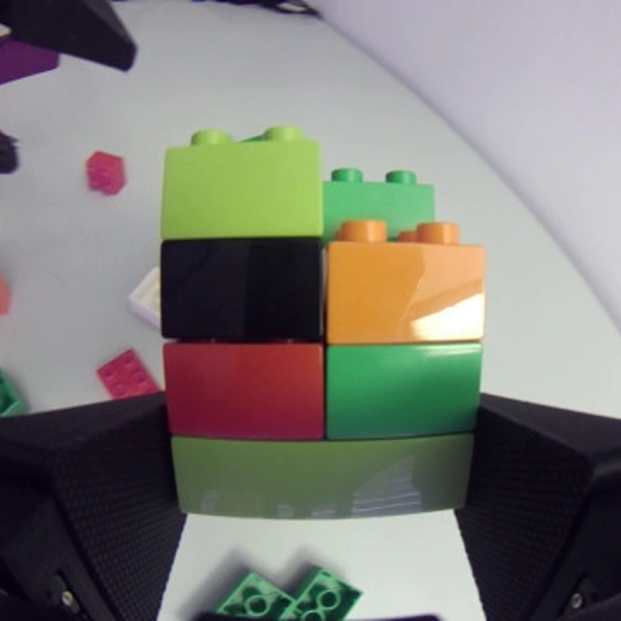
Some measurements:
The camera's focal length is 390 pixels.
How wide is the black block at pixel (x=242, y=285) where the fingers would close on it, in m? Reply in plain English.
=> Side to side, the width of the black block at pixel (x=242, y=285) is about 0.020 m.
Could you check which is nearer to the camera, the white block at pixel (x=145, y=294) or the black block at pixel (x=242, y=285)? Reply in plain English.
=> For the white block at pixel (x=145, y=294) versus the black block at pixel (x=242, y=285), closer to the camera is the black block.
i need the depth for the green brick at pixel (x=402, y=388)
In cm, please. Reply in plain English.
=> The green brick at pixel (x=402, y=388) has a depth from the camera of 7.9 cm.
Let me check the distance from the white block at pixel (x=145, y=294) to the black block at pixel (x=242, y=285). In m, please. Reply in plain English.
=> Taking depth into account, the white block at pixel (x=145, y=294) and the black block at pixel (x=242, y=285) are 0.202 m apart.
